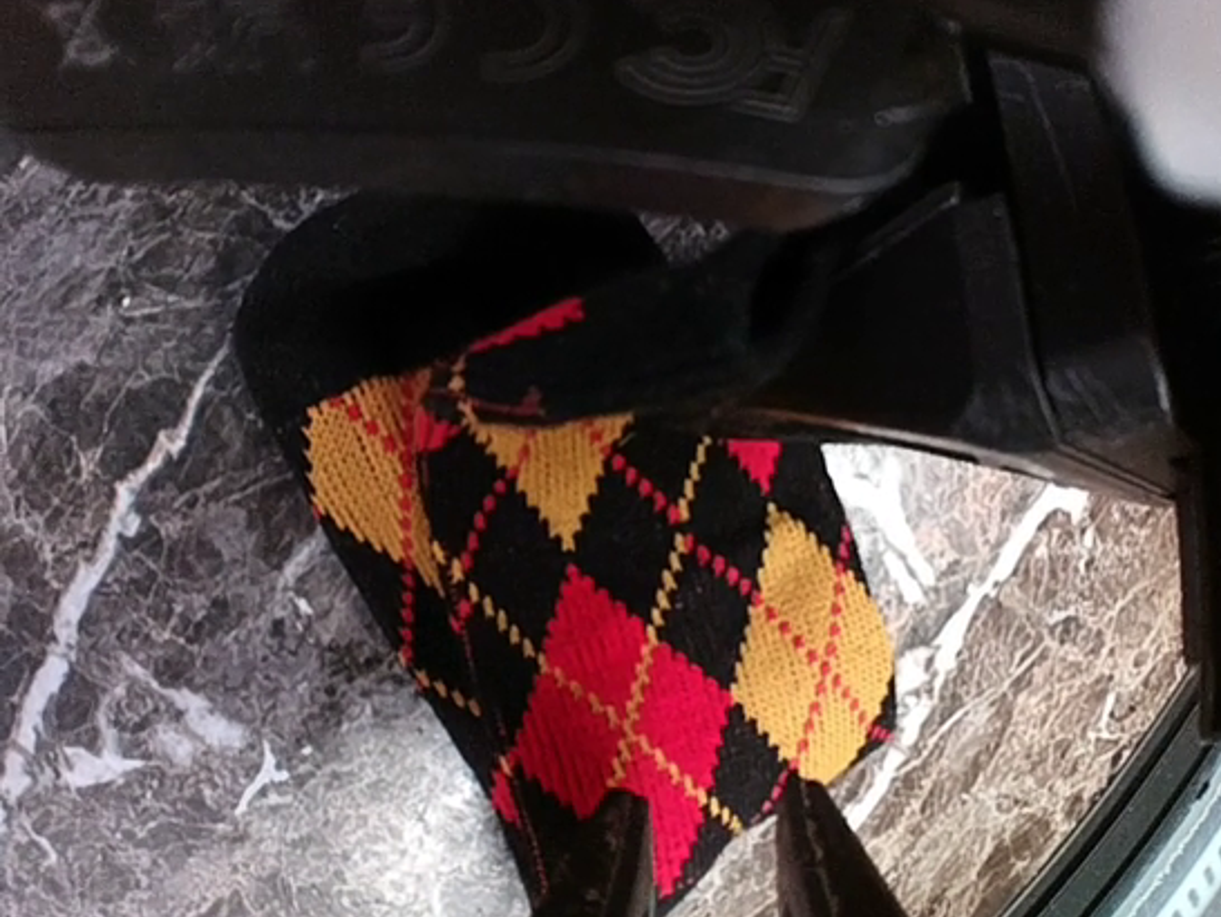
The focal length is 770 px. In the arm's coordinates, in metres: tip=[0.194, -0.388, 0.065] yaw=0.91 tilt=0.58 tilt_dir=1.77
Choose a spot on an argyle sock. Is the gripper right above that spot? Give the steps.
Argyle sock: pixel (618, 593)
Where the gripper would land: (642, 727)
Gap right in the image ≈ -0.002 m
Gap up in the image ≈ 0.022 m
Image right, in the arm's axes = (cos(yaw), sin(yaw)) = (cos(0.91), sin(0.91)) = (0.614, 0.790)
Image up, in the arm's axes = (-sin(yaw), cos(yaw)) = (-0.790, 0.614)
Move = gap right × image right + gap up × image up = -0.002 × (0.614, 0.790) + 0.022 × (-0.790, 0.614) = (-0.019, 0.012) m
New position = tip + move = (0.194, -0.388) + (-0.019, 0.012) = (0.175, -0.376) m
Distance to move = √((-0.019)² + 0.012²) = 0.022 m
Lined up (within 0.02 m)? 0.022 ≥ 0.02, so no
